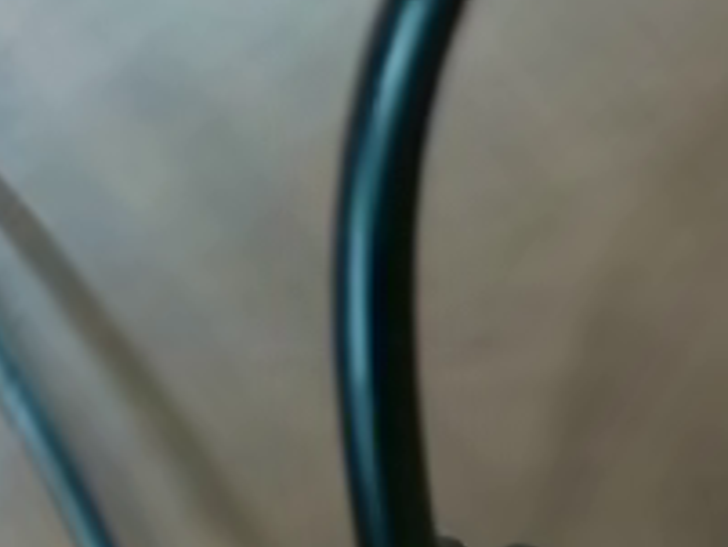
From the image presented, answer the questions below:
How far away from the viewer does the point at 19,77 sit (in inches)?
5.70

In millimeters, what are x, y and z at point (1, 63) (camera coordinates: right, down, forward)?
(-43, -25, 145)

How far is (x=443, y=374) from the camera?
0.465 feet

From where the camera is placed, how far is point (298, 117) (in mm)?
142

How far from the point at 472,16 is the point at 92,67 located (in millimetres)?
46

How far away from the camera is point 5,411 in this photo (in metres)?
0.147

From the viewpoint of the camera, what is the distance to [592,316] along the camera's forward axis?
14.0 centimetres

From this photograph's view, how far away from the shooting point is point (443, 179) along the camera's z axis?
140mm

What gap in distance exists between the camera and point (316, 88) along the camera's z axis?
0.141 metres

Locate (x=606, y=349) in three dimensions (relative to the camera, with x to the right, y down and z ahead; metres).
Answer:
(0.029, 0.009, 0.140)

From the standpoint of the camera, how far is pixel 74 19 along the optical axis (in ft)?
0.472

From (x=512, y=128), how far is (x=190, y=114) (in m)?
0.039

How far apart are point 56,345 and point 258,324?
0.96 inches

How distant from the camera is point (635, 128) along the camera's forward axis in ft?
0.452

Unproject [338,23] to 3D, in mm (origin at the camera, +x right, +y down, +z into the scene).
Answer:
(-3, -30, 141)
